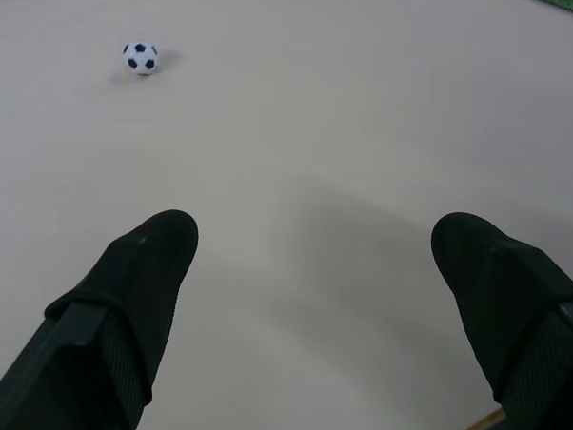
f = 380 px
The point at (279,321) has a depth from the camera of 5.5 inches.
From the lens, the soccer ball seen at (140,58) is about 10.9 inches away.
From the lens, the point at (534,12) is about 9.5 inches away.
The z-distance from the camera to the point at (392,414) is 4.5 inches.
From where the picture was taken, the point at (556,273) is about 2.6 inches away.
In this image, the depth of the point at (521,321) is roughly 2.7 inches.
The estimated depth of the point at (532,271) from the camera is 2.7 inches.
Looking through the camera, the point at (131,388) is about 2.7 inches away.
